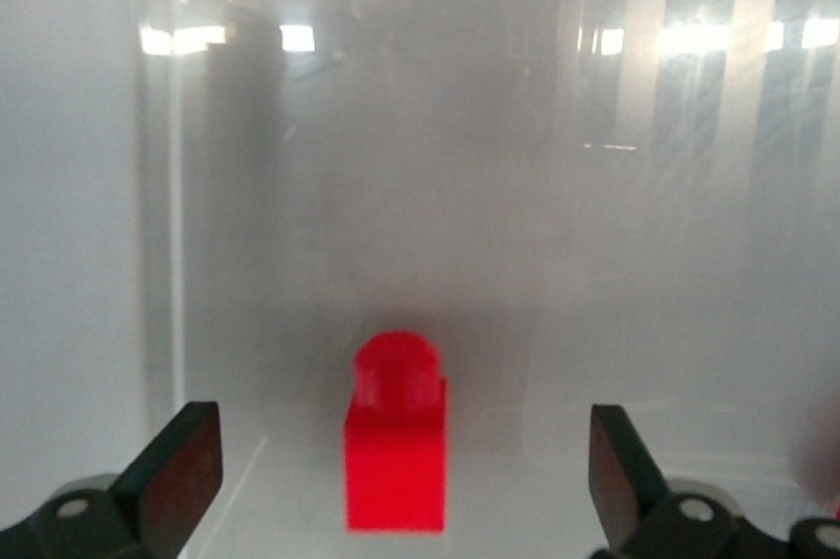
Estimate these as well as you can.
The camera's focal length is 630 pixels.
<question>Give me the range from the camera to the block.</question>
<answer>0.186 meters</answer>
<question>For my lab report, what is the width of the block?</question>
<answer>0.030 meters</answer>
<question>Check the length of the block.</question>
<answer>0.061 meters</answer>
